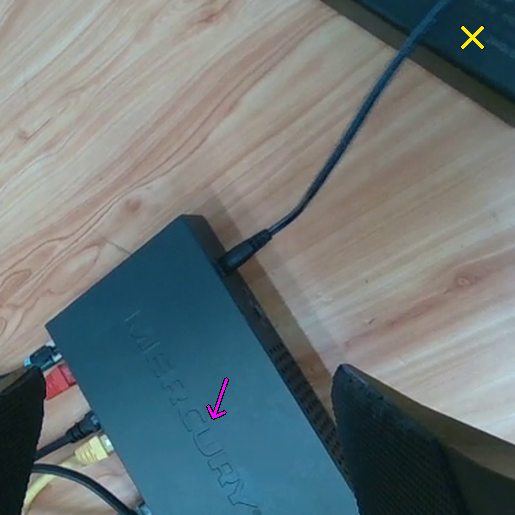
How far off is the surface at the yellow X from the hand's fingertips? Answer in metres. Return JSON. {"answer_m": 0.144}
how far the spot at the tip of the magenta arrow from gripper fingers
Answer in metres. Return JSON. {"answer_m": 0.098}
